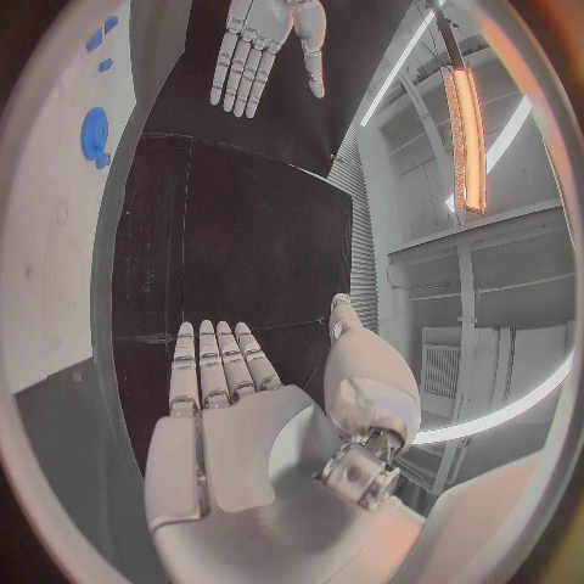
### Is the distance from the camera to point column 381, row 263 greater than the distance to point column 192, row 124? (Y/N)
Y.

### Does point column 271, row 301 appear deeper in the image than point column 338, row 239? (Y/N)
N.

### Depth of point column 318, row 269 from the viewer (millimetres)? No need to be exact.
999 millimeters.

